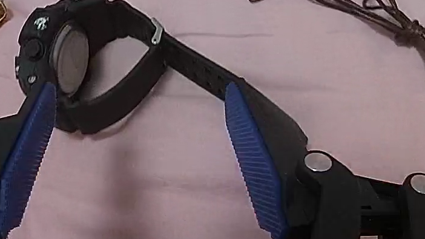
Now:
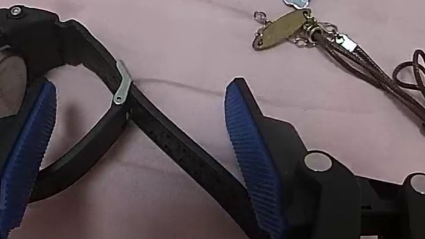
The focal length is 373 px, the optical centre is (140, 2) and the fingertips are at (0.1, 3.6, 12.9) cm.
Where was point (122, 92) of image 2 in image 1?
[157, 36]
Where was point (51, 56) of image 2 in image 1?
[105, 29]
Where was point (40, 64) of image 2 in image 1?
[98, 36]
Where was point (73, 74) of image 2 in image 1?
[120, 44]
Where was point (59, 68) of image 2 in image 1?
[112, 42]
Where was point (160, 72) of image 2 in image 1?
[184, 28]
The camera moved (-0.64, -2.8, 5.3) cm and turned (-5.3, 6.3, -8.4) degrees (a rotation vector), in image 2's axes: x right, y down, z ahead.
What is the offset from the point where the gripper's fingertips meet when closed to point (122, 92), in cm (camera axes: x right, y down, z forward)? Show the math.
Same point in image 1: (157, 36)
Lens distortion: small
With the camera's turn undone = (157, 36) rotated by (5.3, -6.3, 8.4) degrees = (113, 1)
Parallax in y = 1 − 92 = -91 px
Pixels from centre = 1 − 2 = -1 px
Depth = (focal length × move down − pixels from centre × move ahead) / parallax = (373 × (-2.8) − (-1) × 5.3) / (-91) = (-1044.4 − (-5.3)) / (-91) = -1039.1 / (-91) = 11.4 cm
Right of the camera = (x − centre x) × depth / focal length = (122 − 140) × 11.4 / 373 = -0.6 cm
Down from the camera = (y − centre y) × depth / focal length = (92 − 2) × 11.4 / 373 = 2.8 cm
From the fingertips = (right, down, depth) − fingertips = (-0.6, 2.8, 11.4) − (0.1, 3.6, 12.9) = (-0.7, -0.8, -1.5) cm
Would the fingertips close on that exact spot? maybe
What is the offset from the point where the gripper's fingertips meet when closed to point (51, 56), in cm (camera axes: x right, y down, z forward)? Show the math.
Same point in image 1: (105, 29)
Lens distortion: small
With the camera's turn undone = (105, 29) rotated by (5.3, -6.3, 8.4) degrees = (62, -14)
Parallax in y = -14 − 56 = -70 px
Pixels from centre = -14 − 2 = -16 px
Depth = (focal length × move down − pixels from centre × move ahead) / parallax = (373 × (-2.8) − (-16) × 5.3) / (-70) = (-1044.4 − (-84.8)) / (-70) = -959.6 / (-70) = 13.7 cm
Right of the camera ≈ -3.4 cm
Down from the camera ≈ 2.0 cm
From the fingertips = (right, down, depth) − fingertips = (-3.4, 2.0, 13.7) − (0.1, 3.6, 12.9) = (-3.5, -1.6, 0.8) cm
Would the fingertips close on that exact spot? maybe
